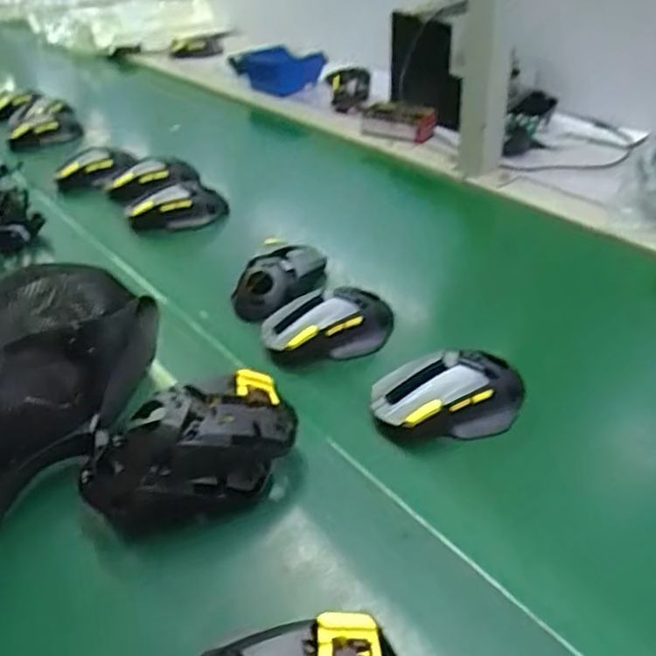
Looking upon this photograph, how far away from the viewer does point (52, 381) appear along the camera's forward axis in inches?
19.36

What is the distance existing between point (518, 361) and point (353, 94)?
19.23 inches

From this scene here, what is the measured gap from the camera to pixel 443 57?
926 millimetres

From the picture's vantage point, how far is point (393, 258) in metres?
0.948

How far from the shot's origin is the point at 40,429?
47.5 cm

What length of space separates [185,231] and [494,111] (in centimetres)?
38.1

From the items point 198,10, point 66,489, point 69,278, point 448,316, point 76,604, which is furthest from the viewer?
point 198,10

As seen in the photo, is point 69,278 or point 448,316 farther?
point 448,316

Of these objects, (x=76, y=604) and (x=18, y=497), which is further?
(x=18, y=497)

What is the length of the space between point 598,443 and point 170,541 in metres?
0.767

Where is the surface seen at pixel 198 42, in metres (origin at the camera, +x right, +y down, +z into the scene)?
(-0.257, -0.569, 1.316)

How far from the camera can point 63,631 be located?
1.261 feet

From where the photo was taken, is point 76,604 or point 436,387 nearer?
point 76,604

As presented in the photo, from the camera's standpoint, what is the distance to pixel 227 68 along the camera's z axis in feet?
4.227

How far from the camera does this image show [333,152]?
100.1 cm

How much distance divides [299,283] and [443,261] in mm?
357

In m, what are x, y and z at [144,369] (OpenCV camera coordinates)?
(-0.150, 0.034, 0.540)

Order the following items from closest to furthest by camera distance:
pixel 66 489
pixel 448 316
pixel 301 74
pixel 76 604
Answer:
pixel 76 604 → pixel 66 489 → pixel 448 316 → pixel 301 74

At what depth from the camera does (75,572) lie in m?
0.408

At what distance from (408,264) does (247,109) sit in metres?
0.417

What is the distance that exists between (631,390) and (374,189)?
46.7 cm

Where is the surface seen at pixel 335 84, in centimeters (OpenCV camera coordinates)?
(1.2, -38.7, 105.1)

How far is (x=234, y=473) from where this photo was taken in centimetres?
41.8
